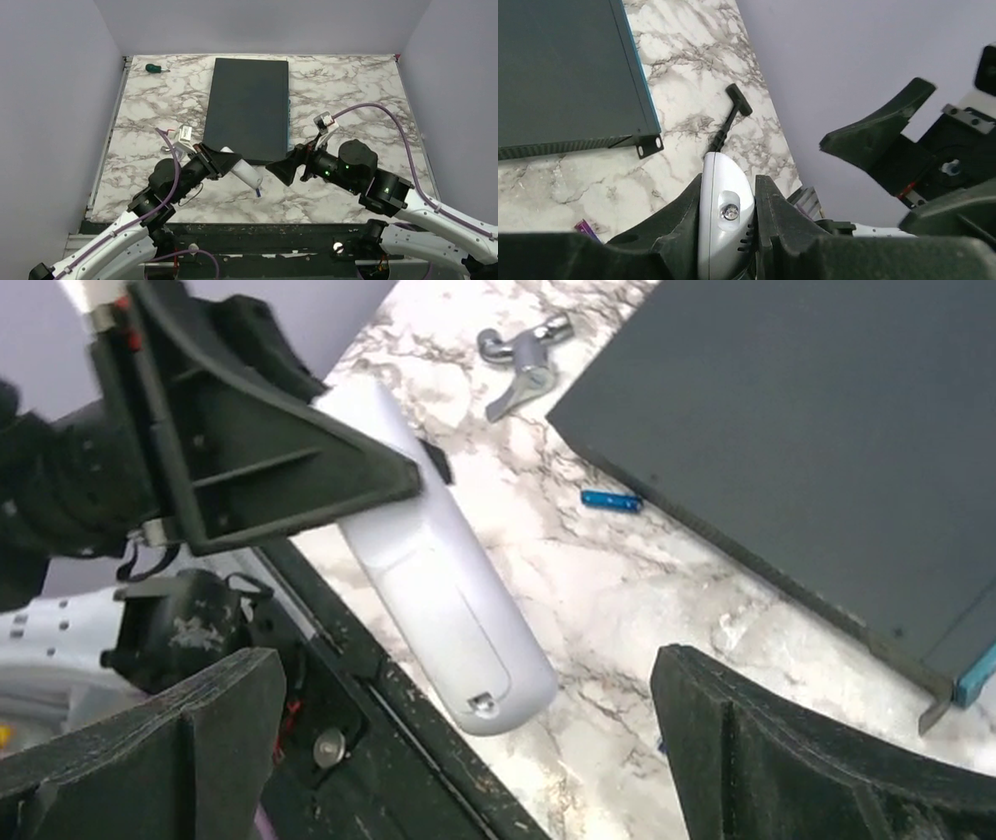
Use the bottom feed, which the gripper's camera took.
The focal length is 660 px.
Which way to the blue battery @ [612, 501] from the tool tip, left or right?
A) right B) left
A
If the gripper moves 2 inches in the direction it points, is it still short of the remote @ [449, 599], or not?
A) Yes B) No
A
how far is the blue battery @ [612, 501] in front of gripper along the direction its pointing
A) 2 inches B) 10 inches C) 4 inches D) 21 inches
B
